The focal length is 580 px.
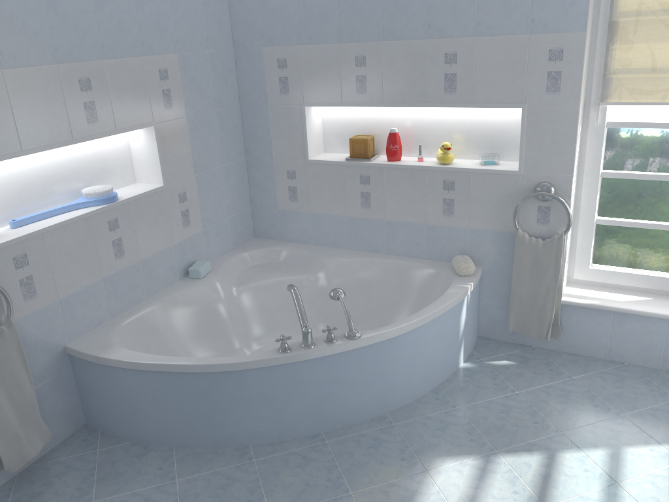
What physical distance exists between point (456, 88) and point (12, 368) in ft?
7.99

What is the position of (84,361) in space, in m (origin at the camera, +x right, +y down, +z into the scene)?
(-1.14, 0.51, 2.65)

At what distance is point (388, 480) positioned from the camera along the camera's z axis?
238cm

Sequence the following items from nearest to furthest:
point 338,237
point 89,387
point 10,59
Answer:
point 10,59 < point 89,387 < point 338,237

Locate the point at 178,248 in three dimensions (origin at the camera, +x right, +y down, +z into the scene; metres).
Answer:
(-0.89, -0.02, 3.28)

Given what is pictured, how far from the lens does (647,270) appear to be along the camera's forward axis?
3.06 m

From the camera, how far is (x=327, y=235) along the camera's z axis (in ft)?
12.0

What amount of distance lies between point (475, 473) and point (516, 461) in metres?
0.19

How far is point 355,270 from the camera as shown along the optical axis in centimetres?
347

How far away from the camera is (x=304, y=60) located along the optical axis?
333cm

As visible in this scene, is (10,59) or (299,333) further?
(299,333)

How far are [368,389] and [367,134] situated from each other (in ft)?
5.08

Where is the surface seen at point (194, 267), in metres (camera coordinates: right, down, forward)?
(-0.81, 0.10, 3.33)

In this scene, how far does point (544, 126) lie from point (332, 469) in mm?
1904

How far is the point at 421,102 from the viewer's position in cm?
310

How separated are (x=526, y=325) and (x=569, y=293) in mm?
289

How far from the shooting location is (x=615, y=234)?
3072 mm

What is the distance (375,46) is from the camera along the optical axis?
10.2 feet

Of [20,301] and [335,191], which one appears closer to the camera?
[20,301]

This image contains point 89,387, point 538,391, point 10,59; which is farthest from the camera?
point 538,391

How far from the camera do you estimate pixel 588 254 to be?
315 cm

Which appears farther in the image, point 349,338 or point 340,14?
point 340,14

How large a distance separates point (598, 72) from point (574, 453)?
180 cm
